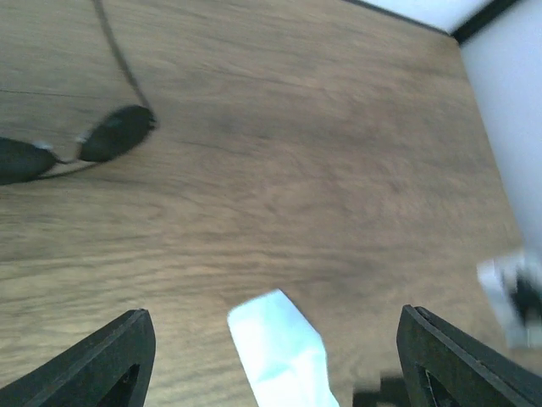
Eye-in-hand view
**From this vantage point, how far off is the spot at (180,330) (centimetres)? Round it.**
27

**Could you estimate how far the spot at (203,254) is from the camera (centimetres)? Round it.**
30

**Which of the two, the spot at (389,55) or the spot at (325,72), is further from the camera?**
spot at (389,55)

